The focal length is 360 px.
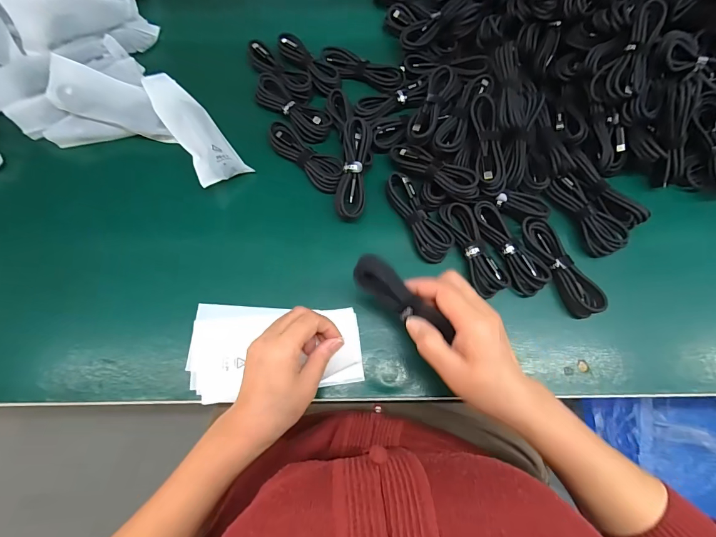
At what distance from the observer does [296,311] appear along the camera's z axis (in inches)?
13.30

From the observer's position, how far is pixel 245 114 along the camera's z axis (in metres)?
0.44

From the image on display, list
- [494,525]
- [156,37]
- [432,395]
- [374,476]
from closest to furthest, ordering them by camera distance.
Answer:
[494,525], [374,476], [432,395], [156,37]

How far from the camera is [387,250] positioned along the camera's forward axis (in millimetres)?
436

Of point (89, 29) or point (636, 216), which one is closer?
point (636, 216)

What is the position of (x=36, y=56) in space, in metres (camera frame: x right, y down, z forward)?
(-0.382, -0.252, 0.425)

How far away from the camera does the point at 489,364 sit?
0.902ft

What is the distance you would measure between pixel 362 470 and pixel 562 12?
1.724 ft

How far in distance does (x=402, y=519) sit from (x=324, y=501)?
45 mm

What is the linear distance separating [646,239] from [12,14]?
77.5 cm

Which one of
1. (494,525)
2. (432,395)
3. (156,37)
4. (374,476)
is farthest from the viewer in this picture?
(156,37)

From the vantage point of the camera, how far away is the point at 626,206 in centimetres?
38.7

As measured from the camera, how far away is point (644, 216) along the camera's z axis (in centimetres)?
38.5

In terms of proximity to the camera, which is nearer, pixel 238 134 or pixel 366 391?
pixel 366 391

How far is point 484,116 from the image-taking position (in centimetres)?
39.9

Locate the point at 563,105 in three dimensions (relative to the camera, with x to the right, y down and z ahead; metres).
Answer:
(0.246, -0.195, 0.427)

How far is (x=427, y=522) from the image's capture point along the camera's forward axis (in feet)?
0.64

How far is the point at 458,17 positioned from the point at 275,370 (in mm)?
459

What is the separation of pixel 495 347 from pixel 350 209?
209 millimetres

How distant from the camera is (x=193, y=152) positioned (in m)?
0.40

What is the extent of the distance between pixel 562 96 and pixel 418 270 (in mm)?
271

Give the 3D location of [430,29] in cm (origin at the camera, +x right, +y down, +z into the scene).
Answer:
(9.1, -29.7, 44.5)

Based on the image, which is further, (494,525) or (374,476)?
(374,476)
